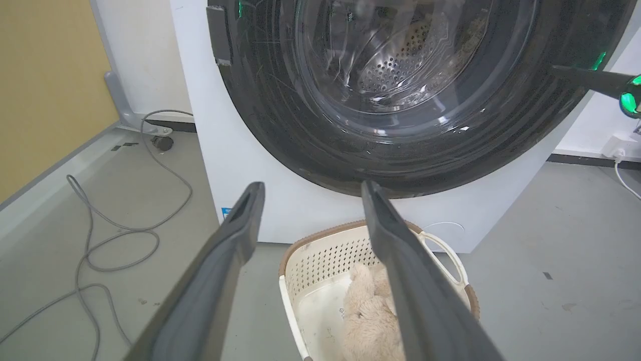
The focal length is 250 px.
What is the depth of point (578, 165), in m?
1.076
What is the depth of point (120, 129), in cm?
95.6
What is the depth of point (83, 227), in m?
0.638
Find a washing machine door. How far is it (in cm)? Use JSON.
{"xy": [300, 125], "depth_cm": 37.8}
